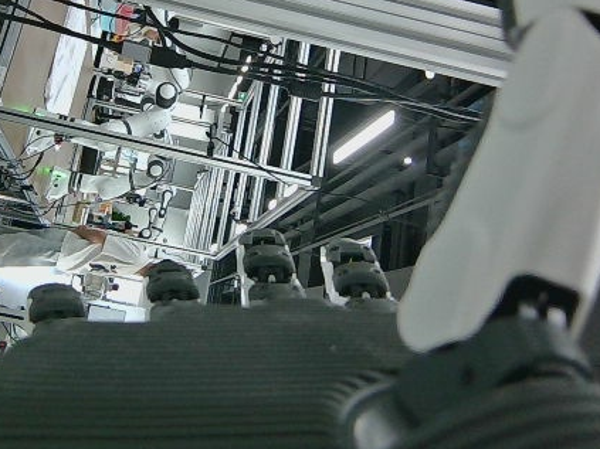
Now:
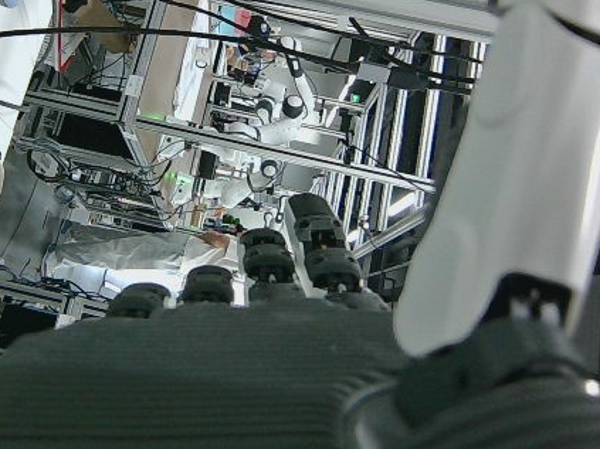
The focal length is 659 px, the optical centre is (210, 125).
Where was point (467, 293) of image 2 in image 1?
moved
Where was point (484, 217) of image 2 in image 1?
moved
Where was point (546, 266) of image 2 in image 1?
moved
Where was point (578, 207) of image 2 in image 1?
moved
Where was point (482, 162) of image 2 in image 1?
moved
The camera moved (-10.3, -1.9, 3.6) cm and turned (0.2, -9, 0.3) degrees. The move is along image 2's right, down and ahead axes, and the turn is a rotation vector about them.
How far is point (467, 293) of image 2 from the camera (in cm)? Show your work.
Same point in image 1: it moved, so can't triangulate
Depth ≈ 11.2 cm
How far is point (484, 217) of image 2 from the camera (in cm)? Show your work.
Same point in image 1: it moved, so can't triangulate
Depth ≈ 12.0 cm
